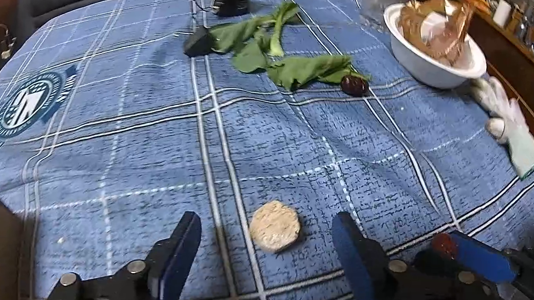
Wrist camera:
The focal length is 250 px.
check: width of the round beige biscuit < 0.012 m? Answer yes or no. no
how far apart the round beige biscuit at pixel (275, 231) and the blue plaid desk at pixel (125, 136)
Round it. The distance of the round beige biscuit from the blue plaid desk is about 0.14 m.
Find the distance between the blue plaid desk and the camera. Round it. Looking through the camera, the blue plaid desk is about 0.18 m away.
